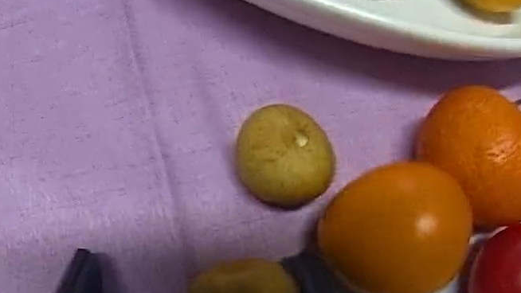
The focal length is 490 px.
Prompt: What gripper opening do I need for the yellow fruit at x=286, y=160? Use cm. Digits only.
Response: 2.5

